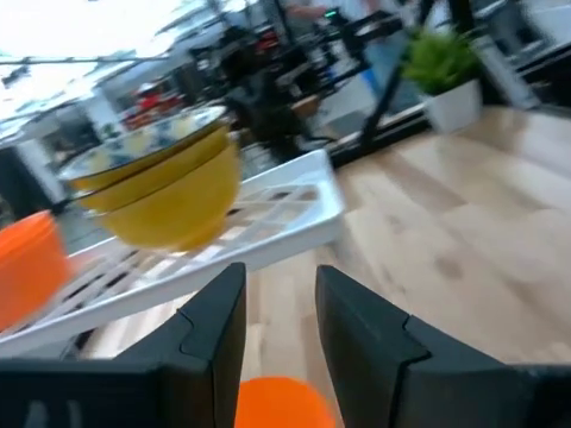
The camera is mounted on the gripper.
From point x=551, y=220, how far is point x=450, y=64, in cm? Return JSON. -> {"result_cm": 38.1}
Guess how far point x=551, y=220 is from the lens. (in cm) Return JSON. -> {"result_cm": 36.8}
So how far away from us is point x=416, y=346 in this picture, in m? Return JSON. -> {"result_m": 0.065}
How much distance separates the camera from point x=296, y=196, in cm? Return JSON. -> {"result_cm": 28.2}
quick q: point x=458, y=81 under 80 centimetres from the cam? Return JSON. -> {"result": true}
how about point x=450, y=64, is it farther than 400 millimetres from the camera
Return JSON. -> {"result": true}
